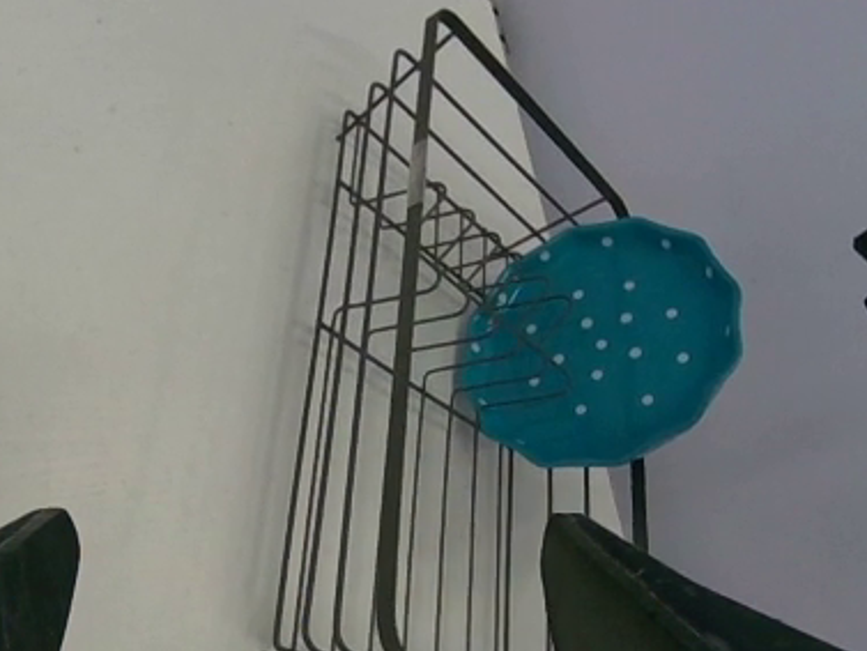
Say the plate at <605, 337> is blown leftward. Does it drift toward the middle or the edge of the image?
the middle
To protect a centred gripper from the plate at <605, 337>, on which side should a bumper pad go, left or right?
right
